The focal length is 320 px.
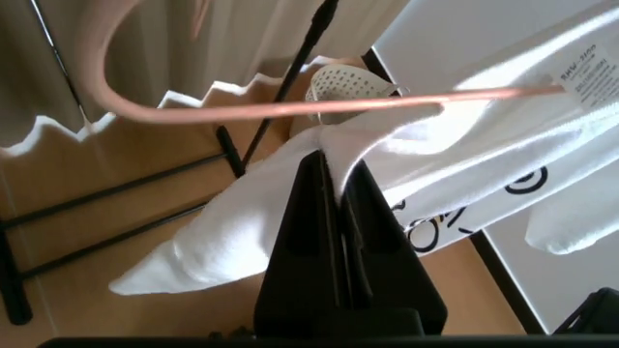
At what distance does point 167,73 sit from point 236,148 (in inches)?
14.52

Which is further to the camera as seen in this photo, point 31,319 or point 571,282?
point 571,282

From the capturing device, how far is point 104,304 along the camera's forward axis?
3.022 ft

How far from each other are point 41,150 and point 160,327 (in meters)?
0.699

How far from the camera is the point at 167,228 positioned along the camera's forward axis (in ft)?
3.520

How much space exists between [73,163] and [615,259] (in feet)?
6.086

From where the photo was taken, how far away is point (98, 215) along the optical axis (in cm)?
101.4

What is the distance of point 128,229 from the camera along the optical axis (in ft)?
3.365

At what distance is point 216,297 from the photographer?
103.6 cm

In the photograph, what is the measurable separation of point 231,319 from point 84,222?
22.05 inches

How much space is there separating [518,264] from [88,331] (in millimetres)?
1617

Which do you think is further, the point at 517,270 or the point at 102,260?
the point at 517,270

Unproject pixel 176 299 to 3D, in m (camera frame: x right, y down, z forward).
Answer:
(-0.408, 0.394, 0.997)

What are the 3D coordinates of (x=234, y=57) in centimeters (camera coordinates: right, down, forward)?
(-24.9, -41.9, 111.3)

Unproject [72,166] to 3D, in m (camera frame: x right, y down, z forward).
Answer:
(-0.774, -0.029, 1.041)

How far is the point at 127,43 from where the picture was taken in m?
0.892

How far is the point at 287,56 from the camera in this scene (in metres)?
1.220

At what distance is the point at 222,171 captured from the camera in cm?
123.1

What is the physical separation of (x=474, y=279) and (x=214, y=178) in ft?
4.083

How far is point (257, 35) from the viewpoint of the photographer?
105.3 centimetres
